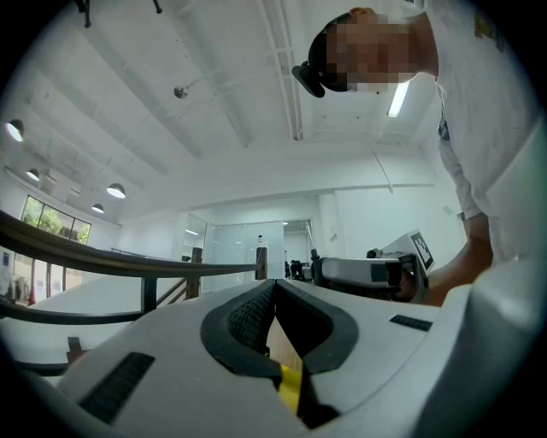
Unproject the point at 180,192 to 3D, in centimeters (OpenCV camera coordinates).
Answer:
(-263.9, -70.3, 313.6)

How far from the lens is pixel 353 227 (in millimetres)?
2021

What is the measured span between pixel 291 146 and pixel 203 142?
7.648 feet

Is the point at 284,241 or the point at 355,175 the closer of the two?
the point at 355,175

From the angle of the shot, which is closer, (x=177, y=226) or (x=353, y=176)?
(x=353, y=176)

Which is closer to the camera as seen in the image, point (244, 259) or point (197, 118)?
point (197, 118)

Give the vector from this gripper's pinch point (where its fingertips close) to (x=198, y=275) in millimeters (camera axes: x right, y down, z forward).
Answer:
(-477, 300, 584)

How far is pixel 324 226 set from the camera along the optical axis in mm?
3575

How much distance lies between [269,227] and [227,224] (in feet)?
5.11

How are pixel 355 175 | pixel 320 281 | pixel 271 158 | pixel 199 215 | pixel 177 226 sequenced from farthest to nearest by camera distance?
pixel 199 215, pixel 177 226, pixel 271 158, pixel 355 175, pixel 320 281

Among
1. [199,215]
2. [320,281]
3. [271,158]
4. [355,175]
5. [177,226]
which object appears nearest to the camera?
[320,281]

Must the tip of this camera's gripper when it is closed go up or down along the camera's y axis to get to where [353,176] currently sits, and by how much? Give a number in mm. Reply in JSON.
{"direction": "up", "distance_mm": 853}

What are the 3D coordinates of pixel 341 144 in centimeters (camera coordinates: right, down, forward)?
(152.8, -169.4, 254.0)

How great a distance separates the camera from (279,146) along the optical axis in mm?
2846

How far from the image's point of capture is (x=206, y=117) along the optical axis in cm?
229.7

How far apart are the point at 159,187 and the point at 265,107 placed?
4.16m

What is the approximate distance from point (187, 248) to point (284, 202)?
3.62 m

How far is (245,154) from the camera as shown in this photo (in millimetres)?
2988

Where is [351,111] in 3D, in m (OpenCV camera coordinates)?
(1.635, -2.263, 2.043)

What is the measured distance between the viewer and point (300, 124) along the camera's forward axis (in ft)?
7.88

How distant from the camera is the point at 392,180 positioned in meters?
2.02

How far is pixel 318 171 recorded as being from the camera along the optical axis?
2409 millimetres

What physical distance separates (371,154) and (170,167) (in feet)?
18.90

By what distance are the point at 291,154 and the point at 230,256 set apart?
3.63 m

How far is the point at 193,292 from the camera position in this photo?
227.5cm

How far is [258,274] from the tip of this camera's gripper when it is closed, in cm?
203.4

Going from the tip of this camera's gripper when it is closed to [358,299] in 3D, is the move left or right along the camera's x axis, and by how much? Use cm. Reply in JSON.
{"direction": "right", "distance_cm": 4.4}
